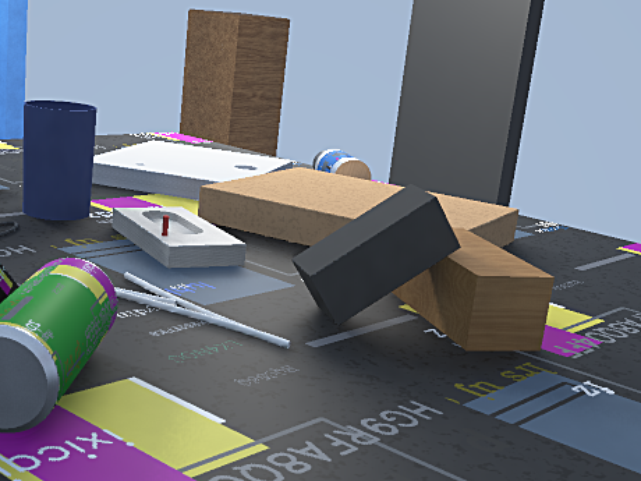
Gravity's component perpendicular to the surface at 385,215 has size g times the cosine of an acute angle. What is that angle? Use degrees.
35
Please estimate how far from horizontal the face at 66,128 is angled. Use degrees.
89
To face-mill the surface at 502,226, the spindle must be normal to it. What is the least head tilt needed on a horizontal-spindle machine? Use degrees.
1
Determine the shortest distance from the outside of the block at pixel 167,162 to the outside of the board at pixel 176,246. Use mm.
118
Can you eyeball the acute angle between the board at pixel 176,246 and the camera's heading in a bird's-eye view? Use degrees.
32
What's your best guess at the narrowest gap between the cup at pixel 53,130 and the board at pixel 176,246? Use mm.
35
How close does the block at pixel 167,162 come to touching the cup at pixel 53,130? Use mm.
117
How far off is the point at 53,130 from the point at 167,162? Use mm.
247
